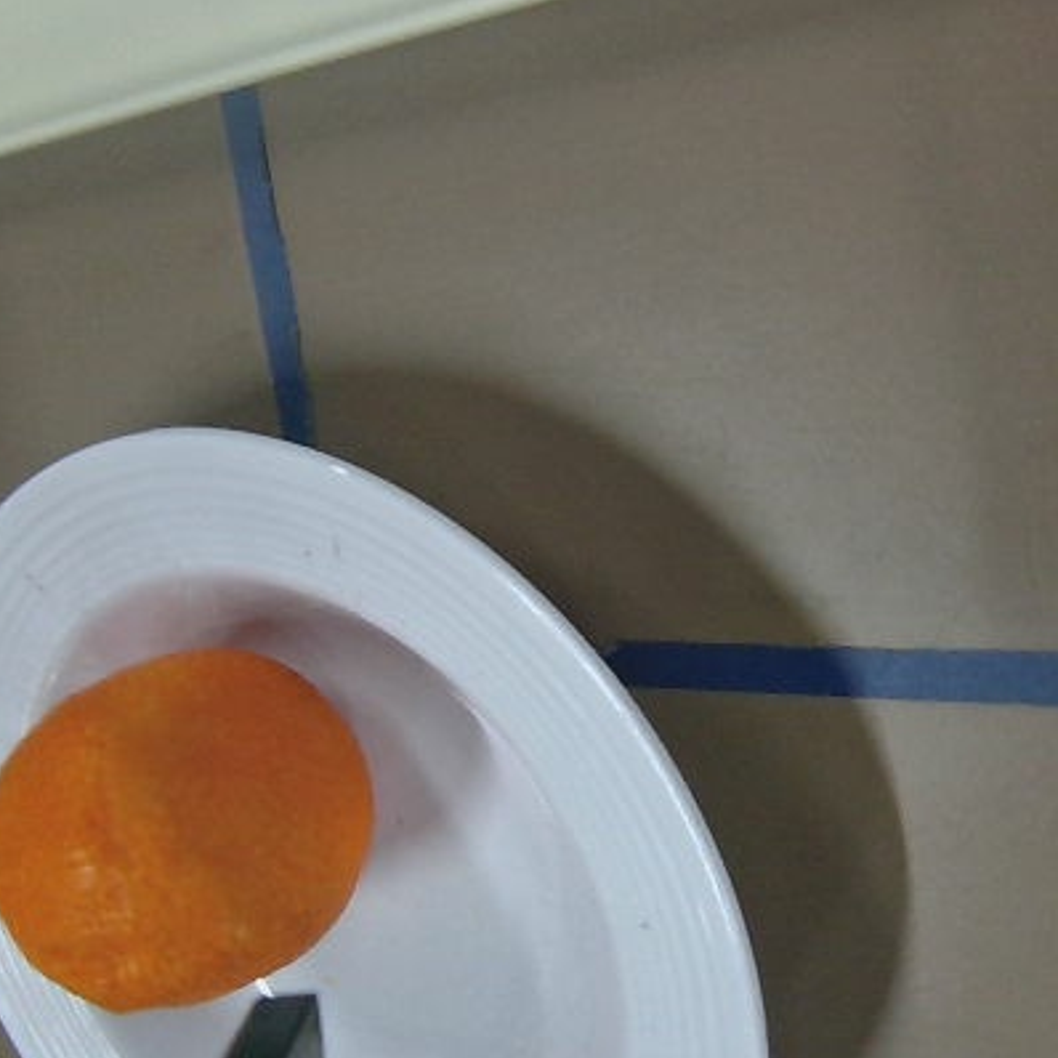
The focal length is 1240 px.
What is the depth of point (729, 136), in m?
0.209
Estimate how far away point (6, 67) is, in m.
0.275
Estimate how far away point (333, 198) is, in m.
0.248
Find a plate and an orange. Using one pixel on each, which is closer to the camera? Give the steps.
Plate: at (532, 979), depth ≈ 27.2 cm
Orange: at (179, 822), depth ≈ 23.0 cm
Compare the depths: 23.0 < 27.2
Closer: orange
